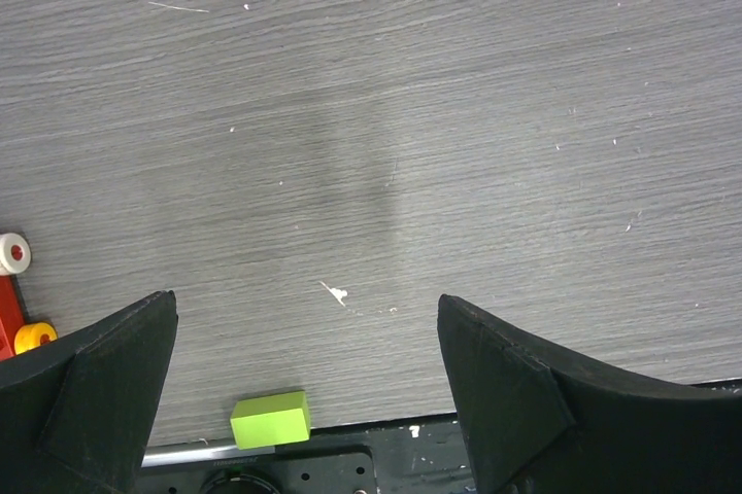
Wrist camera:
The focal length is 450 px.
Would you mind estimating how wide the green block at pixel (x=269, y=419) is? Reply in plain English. The breadth of the green block at pixel (x=269, y=419) is about 3.3 cm.
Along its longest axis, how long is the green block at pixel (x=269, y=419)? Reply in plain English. Taking its longest dimension, the green block at pixel (x=269, y=419) measures about 5.4 cm.
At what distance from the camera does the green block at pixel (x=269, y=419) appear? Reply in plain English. The green block at pixel (x=269, y=419) appears at a camera distance of 29.7 cm.
